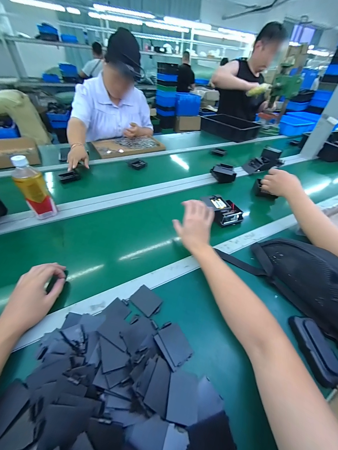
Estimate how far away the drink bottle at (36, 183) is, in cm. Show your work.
Endpoints: (15, 155), (51, 216)
Real size ≈ 20.3 cm
Size in pixels = √((51 - 15)² + (216 - 155)²) = 71 px
Focal length ≈ 170 px
Depth = focal length × real size / size in pixels = 170 × 20.3 / 71 = 48.6 cm
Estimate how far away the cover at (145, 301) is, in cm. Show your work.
Endpoints: (135, 292), (156, 312)
Real size ≈ 6.3 cm
Size in pixels = √((156 - 135)² + (312 - 292)²) = 29 px
Depth = focal length × real size / size in pixels = 170 × 6.3 / 29 = 36.9 cm
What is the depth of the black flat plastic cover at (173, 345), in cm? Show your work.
Endpoints: (164, 326), (183, 363)
Real size ≈ 7.8 cm
Size in pixels = √((183 - 164)² + (363 - 326)²) = 42 px
Depth = focal length × real size / size in pixels = 170 × 7.8 / 42 = 31.6 cm
